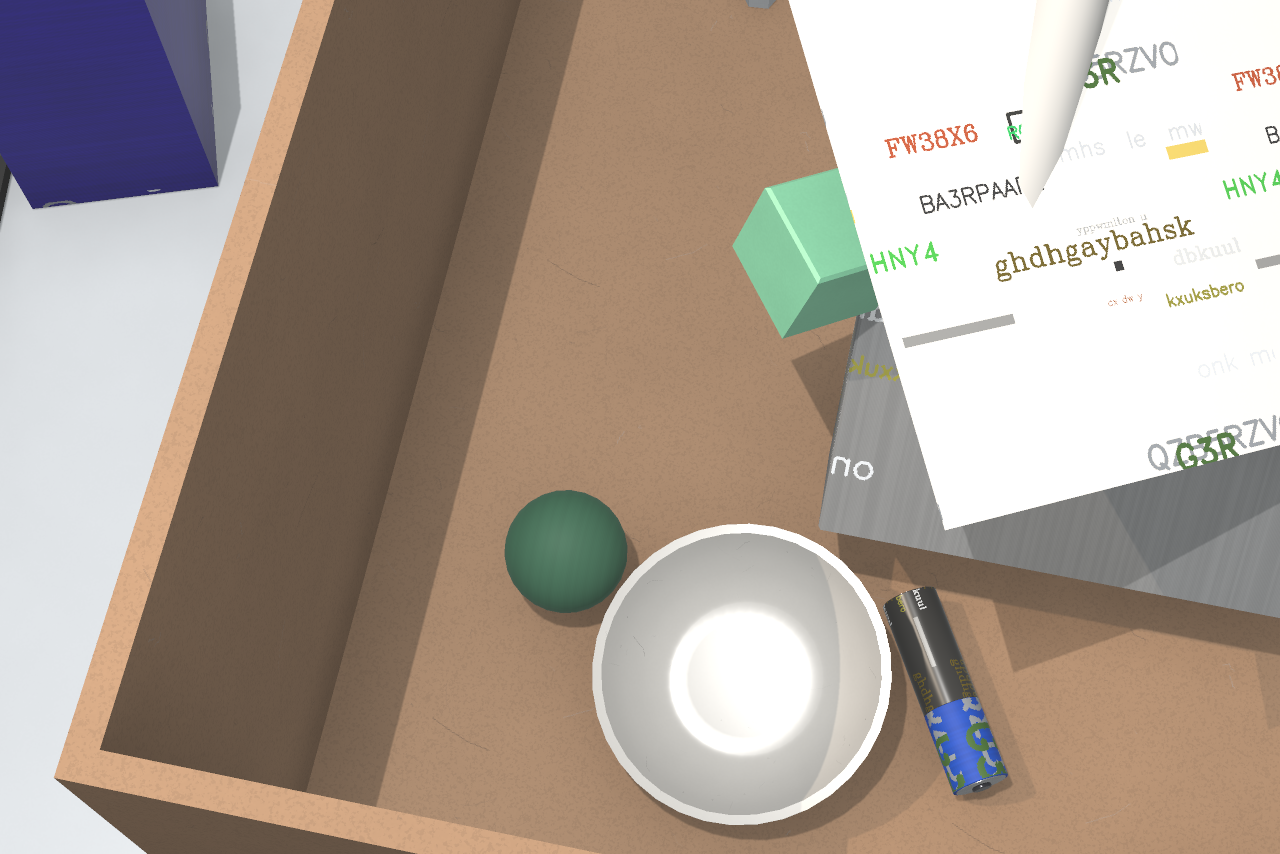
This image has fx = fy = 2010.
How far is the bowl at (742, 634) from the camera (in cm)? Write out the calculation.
Physical size ≈ 9.4 cm
Opposite edges: (742, 524), (742, 824)
Apparent size = 824 - 524 = 300 px
Depth = focal length · physical size / apparent size = 2010 · 9.4 / 300 = 63.0 cm
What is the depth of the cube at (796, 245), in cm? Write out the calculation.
Physical size ≈ 4.4 cm
Opposite edges: (778, 184), (821, 326)
Apparent size = √((821 - 778)² + (326 - 184)²) = 148 px
Depth = focal length · physical size / apparent size = 2010 · 4.4 / 148 = 59.8 cm
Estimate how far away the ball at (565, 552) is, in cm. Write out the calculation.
Physical size ≈ 3.9 cm
Opposite edges: (565, 490), (565, 612)
Apparent size = 612 - 490 = 122 px
Depth = focal length · physical size / apparent size = 2010 · 3.9 / 122 = 64.3 cm
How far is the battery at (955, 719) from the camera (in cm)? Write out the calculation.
Physical size ≈ 6.7 cm
Opposite edges: (907, 592), (983, 790)
Apparent size = √((983 - 907)² + (790 - 592)²) = 212 px
Depth = focal length · physical size / apparent size = 2010 · 6.7 / 212 = 63.5 cm
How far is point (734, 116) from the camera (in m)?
0.737
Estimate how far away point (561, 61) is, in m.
0.746
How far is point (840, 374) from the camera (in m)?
0.697
